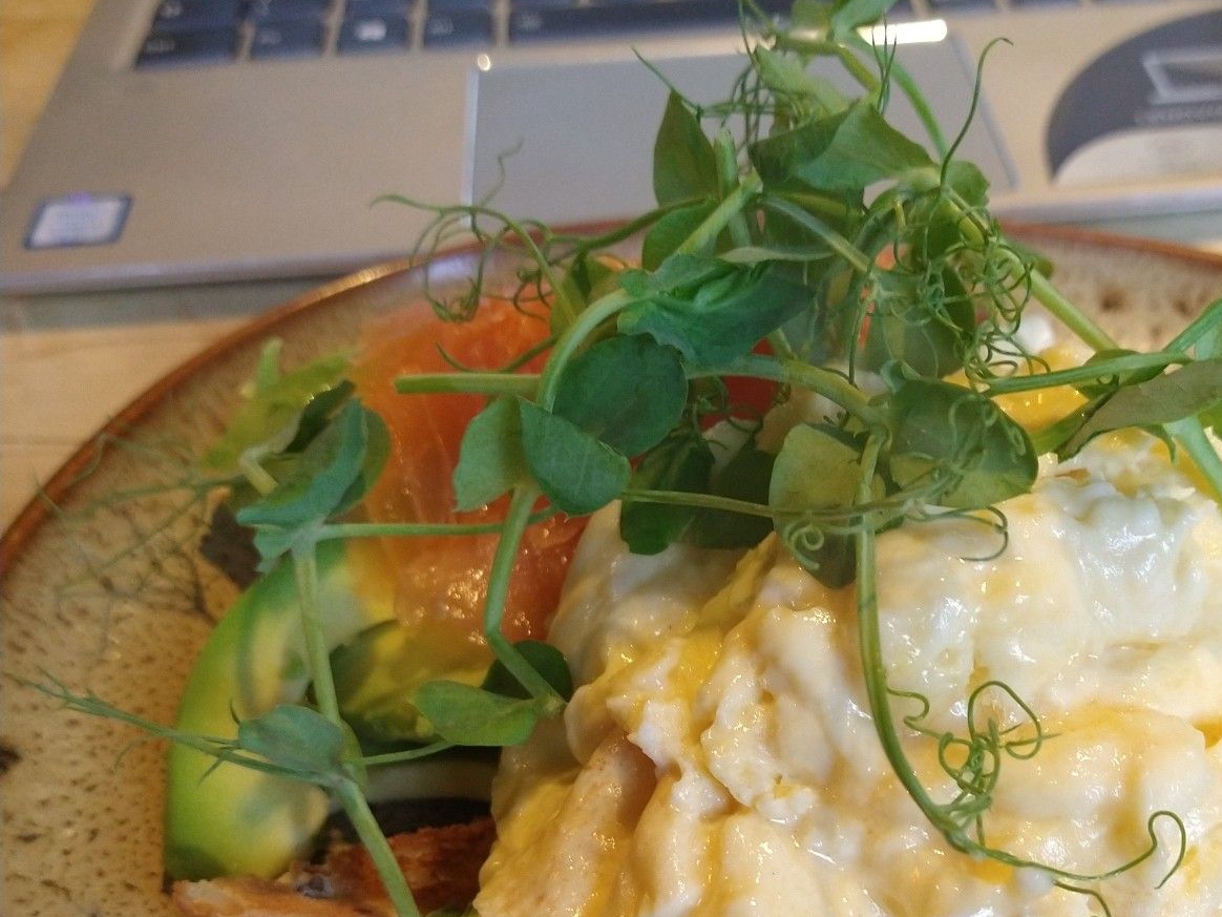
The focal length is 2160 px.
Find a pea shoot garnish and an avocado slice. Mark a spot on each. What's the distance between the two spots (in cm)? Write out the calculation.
Pea shoot garnish: at (693, 465), depth: about 26.4 cm
Avocado slice: at (244, 688), depth: about 28.5 cm
Offset across the image: about 6.6 cm
Depth offset = 28.5 - 26.4 = 2.1 cm
Distance = sqrt(offset across the image^2 + depth offset^2) = sqrt(6.6^2 + 2.1^2) = 6.9 cm
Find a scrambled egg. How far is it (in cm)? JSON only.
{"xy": [863, 913], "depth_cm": 23.5}
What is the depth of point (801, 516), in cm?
23.8
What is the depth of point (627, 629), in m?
0.255
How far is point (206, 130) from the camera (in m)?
0.417
